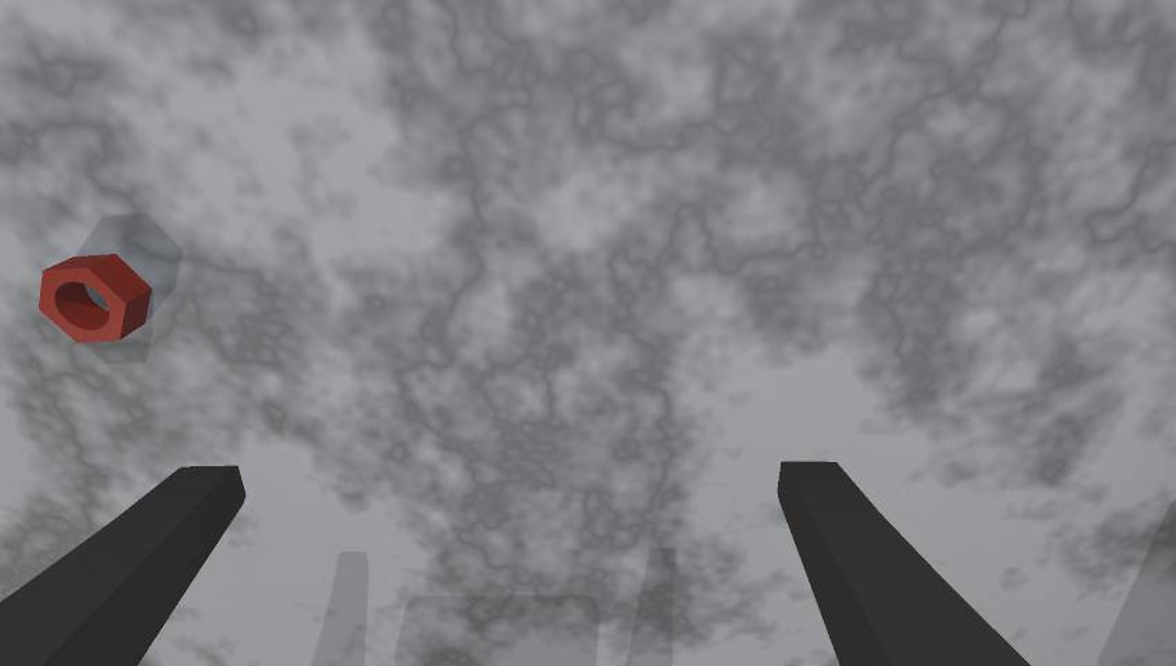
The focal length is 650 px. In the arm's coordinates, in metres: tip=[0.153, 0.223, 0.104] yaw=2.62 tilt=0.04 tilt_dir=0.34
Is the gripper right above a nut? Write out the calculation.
Nut: at (83, 310)
Spot straight below the gripper: (548, 290)
Error right in the image ≈ -0.098 m
Error up in the image ≈ -0.003 m
Image right, in the arm's axes = (cos(yaw), sin(yaw)) = (cos(2.62), sin(2.62)) = (-0.867, 0.498)
Image up, in the arm's axes = (-sin(yaw), cos(yaw)) = (-0.498, -0.867)
Move = error right × image right + error up × image up = -0.098 × (-0.867, 0.498) + (-0.003) × (-0.498, -0.867) = (0.086, -0.046) m
Target = tip + move = (0.153, 0.223) + (0.086, -0.046) = (0.239, 0.177) m
Length of the move = √(0.086² + (-0.046)²) = 0.098 m
Lined up (within 0.02 m)? 0.098 ≥ 0.02, so no
